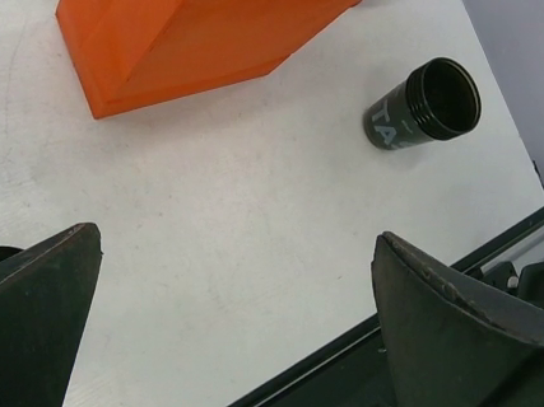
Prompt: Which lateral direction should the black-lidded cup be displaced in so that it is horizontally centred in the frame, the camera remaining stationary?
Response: Left.

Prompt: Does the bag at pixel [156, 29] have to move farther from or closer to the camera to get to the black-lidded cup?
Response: Farther.

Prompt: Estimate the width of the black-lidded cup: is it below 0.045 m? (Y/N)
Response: N.

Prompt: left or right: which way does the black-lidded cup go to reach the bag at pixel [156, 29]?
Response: Left.

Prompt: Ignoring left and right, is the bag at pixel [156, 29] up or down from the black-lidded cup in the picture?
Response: Up.

